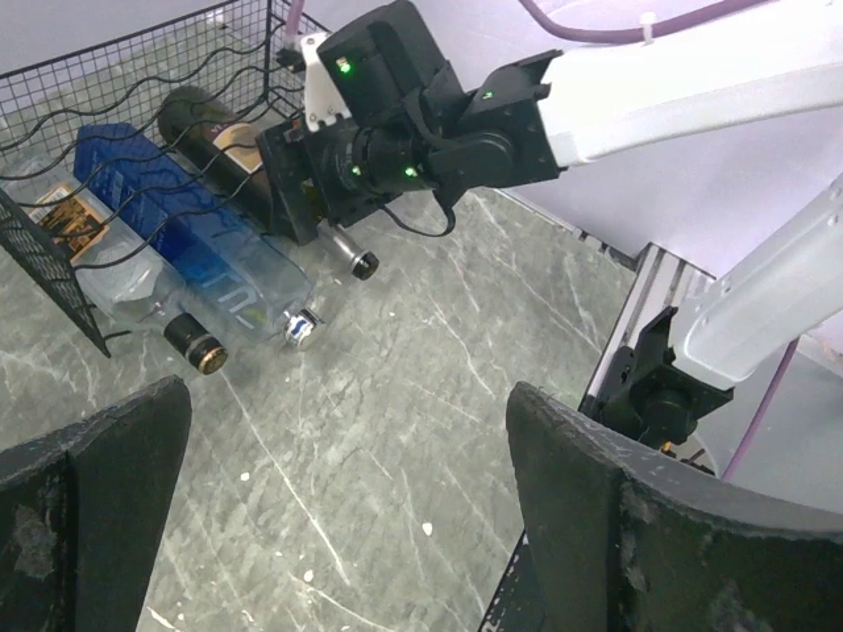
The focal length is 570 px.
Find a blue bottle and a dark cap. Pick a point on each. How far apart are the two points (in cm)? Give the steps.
Blue bottle: pixel (241, 275), depth: about 49.8 cm
Dark cap: pixel (187, 335), depth: about 46.4 cm
Difference across the image: about 6.3 cm
Depth difference = 49.8 - 46.4 = 3.4 cm
Straight-line distance = sqrt(difference across the image^2 + depth difference^2) = sqrt(6.3^2 + 3.4^2) = 7.2 cm
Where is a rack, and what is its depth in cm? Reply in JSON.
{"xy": [12, 115], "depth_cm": 64.1}
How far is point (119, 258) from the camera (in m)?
0.470
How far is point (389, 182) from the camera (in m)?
0.425
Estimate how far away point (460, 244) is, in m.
0.672
